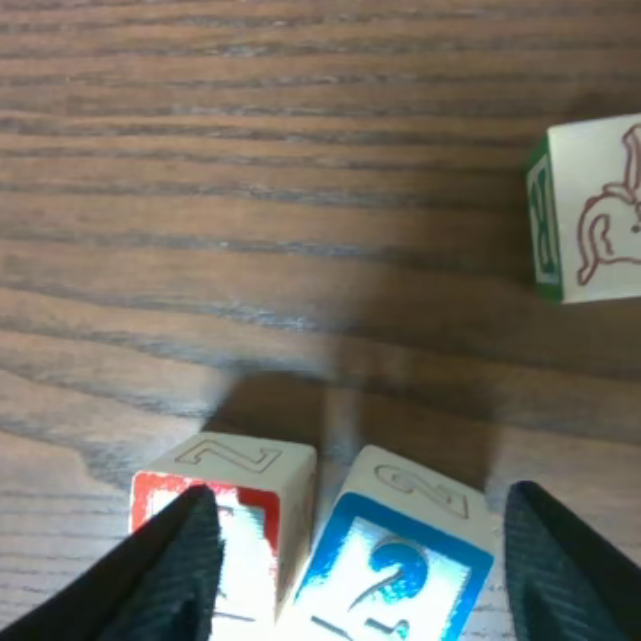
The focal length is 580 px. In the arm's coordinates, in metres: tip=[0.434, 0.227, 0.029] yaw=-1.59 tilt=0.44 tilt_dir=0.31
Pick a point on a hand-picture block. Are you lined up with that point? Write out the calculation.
Hand-picture block: pixel (638, 178)
Going straight down, the gripper lands at: (358, 516)
Gap right in the picture ≈ 0.045 m
Gap up in the picture ≈ 0.057 m
Picture right, in the arm's axes = (cos(yaw), sin(yaw)) = (cos(-1.59), sin(-1.59)) = (-0.019, -1.000)
Picture up, in the arm's axes = (-sin(yaw), cos(yaw)) = (1.000, -0.019)
Move = gap right × picture right + gap up × picture up = 0.045 × (-0.019, -1.000) + 0.057 × (1.000, -0.019) = (0.056, -0.046) m
Target = tip + move = (0.434, 0.227) + (0.056, -0.046) = (0.490, 0.181) m
Length of the move = √(0.056² + (-0.046)²) = 0.072 m
Lined up (within 0.02 m)? 0.072 ≥ 0.02, so no
